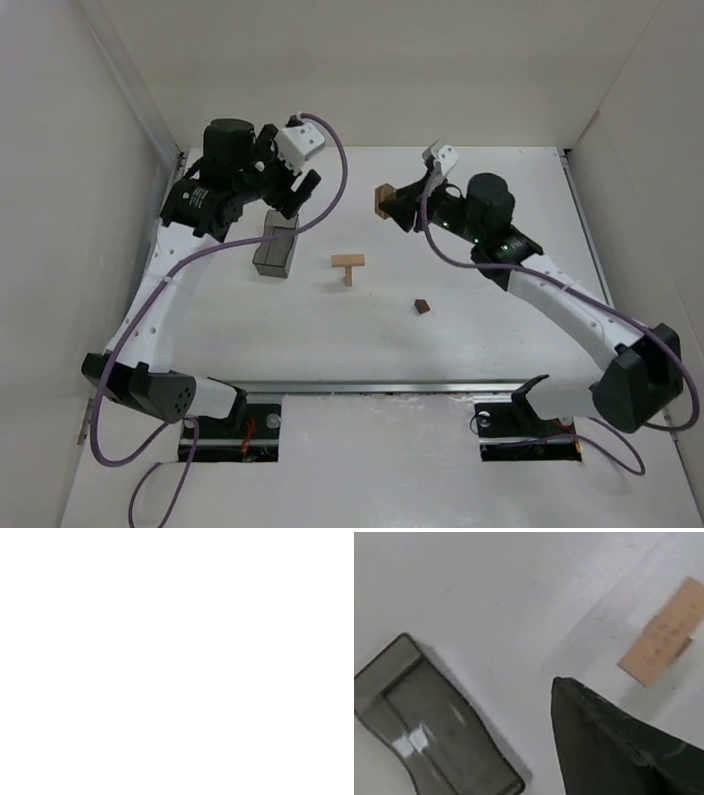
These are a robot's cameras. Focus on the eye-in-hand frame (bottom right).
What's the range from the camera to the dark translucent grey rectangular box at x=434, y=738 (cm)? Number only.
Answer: 48.5
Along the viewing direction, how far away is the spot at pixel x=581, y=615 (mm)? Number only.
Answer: 475
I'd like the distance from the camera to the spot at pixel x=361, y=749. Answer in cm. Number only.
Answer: 49.7
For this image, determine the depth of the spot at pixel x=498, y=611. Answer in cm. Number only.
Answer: 48.7
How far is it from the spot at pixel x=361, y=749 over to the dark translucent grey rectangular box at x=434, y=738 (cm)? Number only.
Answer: 7.6
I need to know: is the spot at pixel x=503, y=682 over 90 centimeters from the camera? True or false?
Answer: false
